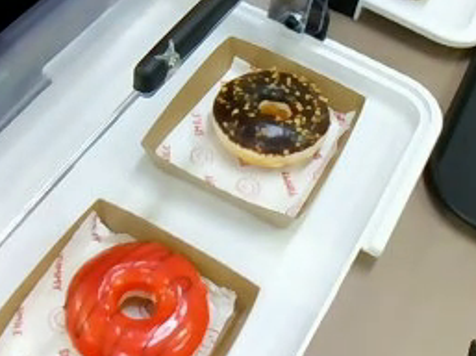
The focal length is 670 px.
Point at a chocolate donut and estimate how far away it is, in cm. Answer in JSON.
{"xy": [271, 115], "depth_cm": 51.9}
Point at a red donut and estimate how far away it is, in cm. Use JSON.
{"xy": [130, 347], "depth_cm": 38.4}
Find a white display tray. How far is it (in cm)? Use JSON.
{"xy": [456, 13], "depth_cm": 66.2}
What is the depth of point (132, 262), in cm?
41.6
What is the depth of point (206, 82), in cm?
54.8
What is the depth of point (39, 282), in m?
0.429
